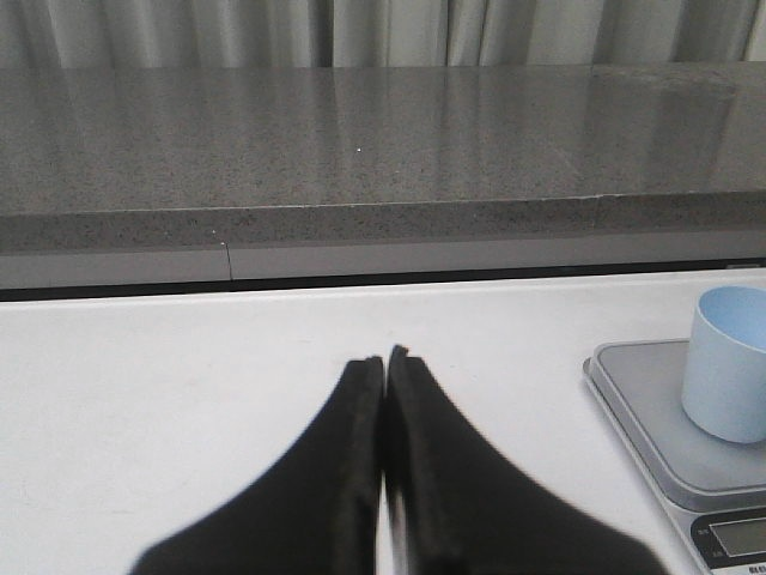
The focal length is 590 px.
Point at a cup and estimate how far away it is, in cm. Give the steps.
Location: (724, 376)
Opposite edges: (724, 286), (724, 439)
Size in the image = 439 − 286 = 153 px
Real size ≈ 9.8 cm
Depth = focal length × real size ÷ size in the image = 590 × 9.8 ÷ 153 = 37.8 cm
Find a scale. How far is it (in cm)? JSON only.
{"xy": [706, 479], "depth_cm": 36.3}
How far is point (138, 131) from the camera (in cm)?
76.1
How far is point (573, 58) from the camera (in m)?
1.168
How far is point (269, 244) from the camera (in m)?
0.585
